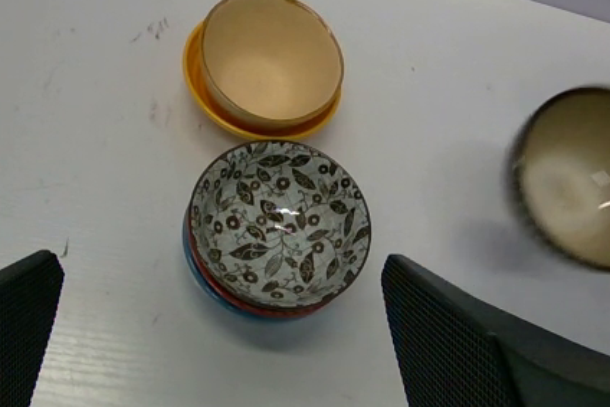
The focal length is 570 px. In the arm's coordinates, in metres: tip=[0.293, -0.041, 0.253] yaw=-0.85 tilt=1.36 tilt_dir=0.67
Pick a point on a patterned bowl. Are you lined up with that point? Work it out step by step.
Patterned bowl: at (279, 219)
Where the gripper would land if it went straight down: (142, 393)
Error right in the image ≈ 0.084 m
Error up in the image ≈ 0.118 m
Image right, in the arm's axes = (cos(yaw), sin(yaw)) = (cos(-0.85), sin(-0.85)) = (0.660, -0.751)
Image up, in the arm's axes = (-sin(yaw), cos(yaw)) = (0.751, 0.660)
Move = error right × image right + error up × image up = 0.084 × (0.660, -0.751) + 0.118 × (0.751, 0.660) = (0.144, 0.015) m
Goal = tip + move = (0.293, -0.041) + (0.144, 0.015) = (0.437, -0.026) m
Distance to move = √(0.144² + 0.015²) = 0.145 m
Lined up (within 0.02 m)? 0.145 ≥ 0.02, so no
